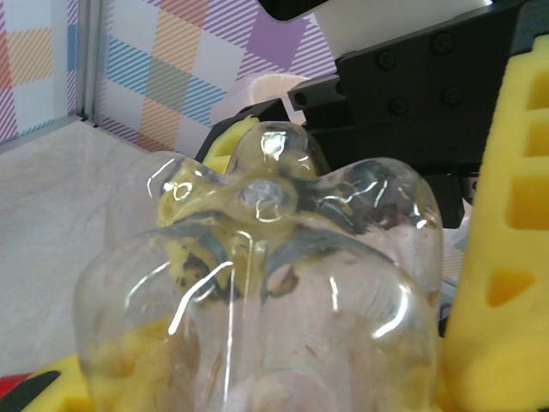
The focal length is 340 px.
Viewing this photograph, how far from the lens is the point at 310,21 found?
0.567m

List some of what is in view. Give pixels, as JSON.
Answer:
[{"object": "clear plastic bottle", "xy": [257, 291]}]

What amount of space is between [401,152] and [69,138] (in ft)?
2.222

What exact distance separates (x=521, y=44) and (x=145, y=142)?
2.575 feet

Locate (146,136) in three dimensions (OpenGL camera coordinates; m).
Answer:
(-0.280, 0.159, -0.763)

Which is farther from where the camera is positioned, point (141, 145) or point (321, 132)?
point (141, 145)

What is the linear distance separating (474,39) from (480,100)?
1.7 centimetres

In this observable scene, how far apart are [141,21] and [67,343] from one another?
1.853 ft

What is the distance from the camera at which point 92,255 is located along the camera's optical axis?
0.467 metres

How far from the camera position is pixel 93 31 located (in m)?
0.631

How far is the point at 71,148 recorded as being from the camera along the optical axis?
2.014 feet

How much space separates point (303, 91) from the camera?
0.456 feet

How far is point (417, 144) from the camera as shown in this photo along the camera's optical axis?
0.372ft

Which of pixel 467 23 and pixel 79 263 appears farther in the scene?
pixel 79 263

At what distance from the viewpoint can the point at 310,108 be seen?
14.1cm

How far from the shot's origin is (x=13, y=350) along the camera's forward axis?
0.350 metres

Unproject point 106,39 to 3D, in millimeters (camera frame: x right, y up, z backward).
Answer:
(-323, 331, -661)

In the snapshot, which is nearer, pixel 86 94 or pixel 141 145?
pixel 86 94
